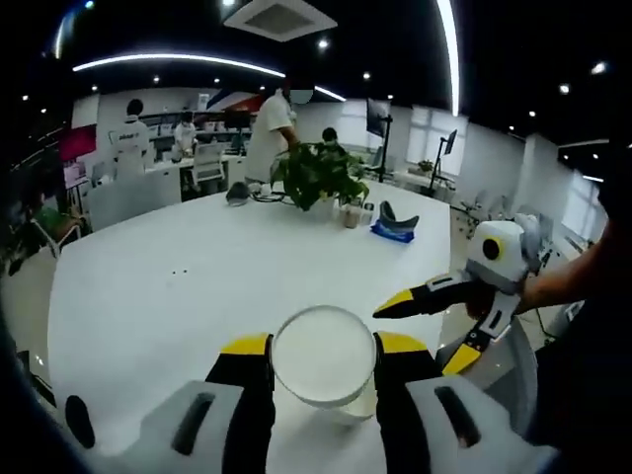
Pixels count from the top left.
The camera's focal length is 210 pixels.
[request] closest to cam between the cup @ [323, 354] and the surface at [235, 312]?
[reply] That's the cup @ [323, 354].
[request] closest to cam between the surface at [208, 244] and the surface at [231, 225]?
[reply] That's the surface at [208, 244].
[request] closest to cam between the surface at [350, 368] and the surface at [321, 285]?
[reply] That's the surface at [350, 368].
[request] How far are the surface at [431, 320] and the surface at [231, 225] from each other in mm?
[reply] roughly 727 mm
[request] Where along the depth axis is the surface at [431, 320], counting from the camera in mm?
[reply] It's roughly 413 mm from the lens.
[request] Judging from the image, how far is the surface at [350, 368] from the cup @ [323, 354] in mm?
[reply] That's roughly 15 mm.
